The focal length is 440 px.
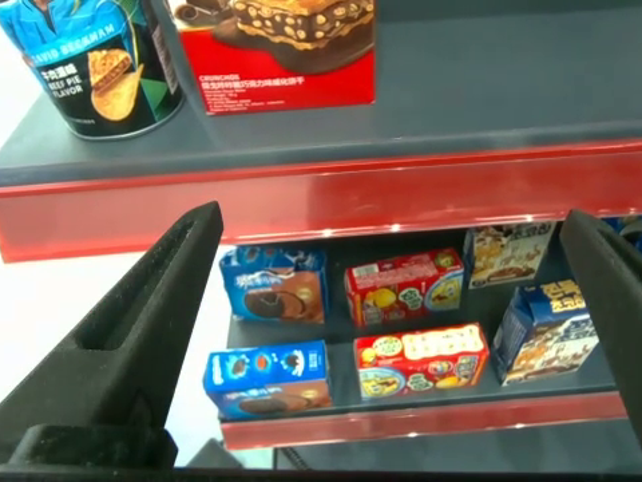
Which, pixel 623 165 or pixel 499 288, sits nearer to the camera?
pixel 623 165

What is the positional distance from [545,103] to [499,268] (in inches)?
15.11

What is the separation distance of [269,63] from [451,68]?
115 millimetres

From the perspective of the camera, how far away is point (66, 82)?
219mm

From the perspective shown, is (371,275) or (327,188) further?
(371,275)

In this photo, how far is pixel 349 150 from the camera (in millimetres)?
223

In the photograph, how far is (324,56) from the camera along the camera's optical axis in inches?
8.86

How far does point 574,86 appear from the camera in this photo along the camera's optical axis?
0.241 metres

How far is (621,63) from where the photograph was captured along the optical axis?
253mm

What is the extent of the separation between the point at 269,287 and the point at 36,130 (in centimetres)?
33.8

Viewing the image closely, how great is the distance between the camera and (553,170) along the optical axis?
20.9 centimetres

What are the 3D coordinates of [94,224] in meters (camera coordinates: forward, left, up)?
(0.230, 0.114, 0.008)

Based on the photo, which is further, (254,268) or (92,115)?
(254,268)

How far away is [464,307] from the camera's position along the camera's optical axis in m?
0.573

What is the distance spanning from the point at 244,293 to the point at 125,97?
36.3 cm

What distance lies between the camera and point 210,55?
225mm

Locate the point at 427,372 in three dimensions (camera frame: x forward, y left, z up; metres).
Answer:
(0.467, -0.117, -0.144)

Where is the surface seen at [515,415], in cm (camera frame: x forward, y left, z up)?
(50.1, -23.3, -20.9)

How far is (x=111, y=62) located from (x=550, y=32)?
0.267 meters

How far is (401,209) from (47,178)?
182 mm

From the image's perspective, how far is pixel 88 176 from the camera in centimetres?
23.1
